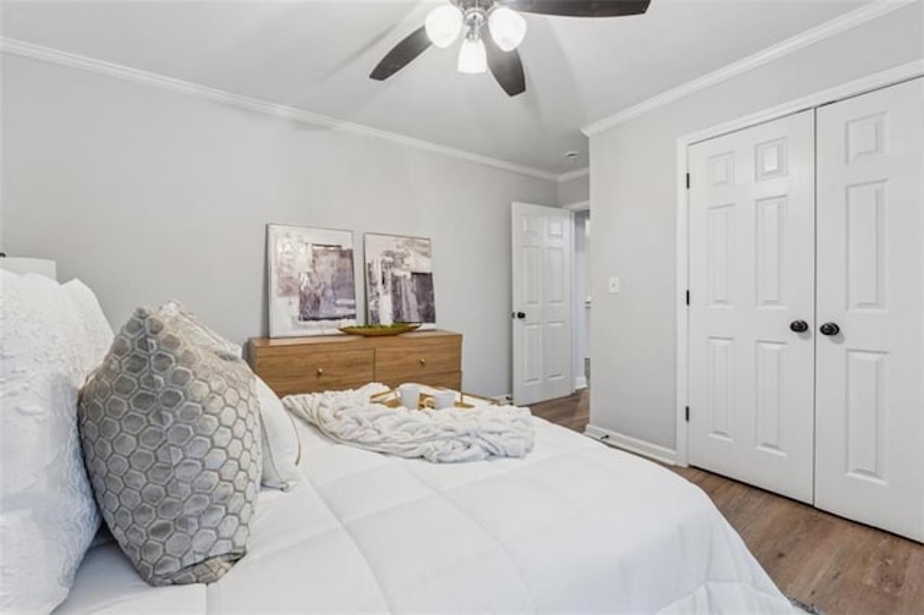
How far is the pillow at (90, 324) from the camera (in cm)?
111.9
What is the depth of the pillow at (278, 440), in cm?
106.1
